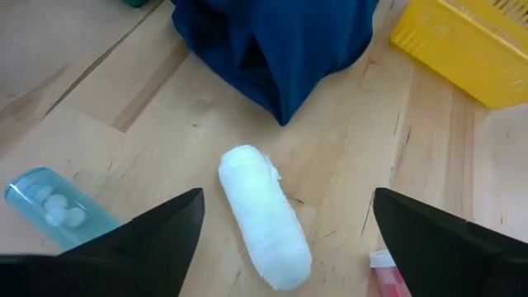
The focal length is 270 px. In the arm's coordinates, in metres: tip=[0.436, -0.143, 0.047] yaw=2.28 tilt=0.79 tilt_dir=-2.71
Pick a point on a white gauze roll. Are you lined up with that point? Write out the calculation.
White gauze roll: pixel (264, 216)
Spot straight below the gripper: (268, 213)
Gap right in the picture ≈ -0.002 m
Gap up in the picture ≈ -0.001 m
Picture right, in the arm's axes = (cos(yaw), sin(yaw)) = (cos(2.28), sin(2.28)) = (-0.651, 0.759)
Picture up, in the arm's axes = (-sin(yaw), cos(yaw)) = (-0.759, -0.651)
Move = gap right × picture right + gap up × picture up = -0.002 × (-0.651, 0.759) + (-0.001) × (-0.759, -0.651) = (0.002, -0.001) m
New position = tip + move = (0.436, -0.143) + (0.002, -0.001) = (0.438, -0.144) m
Distance to move = √(0.002² + (-0.001)²) = 0.002 m
Lined up (within 0.02 m)? 0.002 < 0.02, so yes
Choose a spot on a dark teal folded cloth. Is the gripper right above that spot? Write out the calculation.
Dark teal folded cloth: pixel (272, 45)
Spot straight below the gripper: (268, 213)
Gap right in the picture ≈ -0.004 m
Gap up in the picture ≈ 0.090 m
Picture right, in the arm's axes = (cos(yaw), sin(yaw)) = (cos(2.28), sin(2.28)) = (-0.651, 0.759)
Picture up, in the arm's axes = (-sin(yaw), cos(yaw)) = (-0.759, -0.651)
Move = gap right × picture right + gap up × picture up = -0.004 × (-0.651, 0.759) + 0.090 × (-0.759, -0.651) = (-0.066, -0.062) m
New position = tip + move = (0.436, -0.143) + (-0.066, -0.062) = (0.370, -0.205) m
Distance to move = √((-0.066)² + (-0.062)²) = 0.091 m
Lined up (within 0.02 m)? 0.091 ≥ 0.02, so no
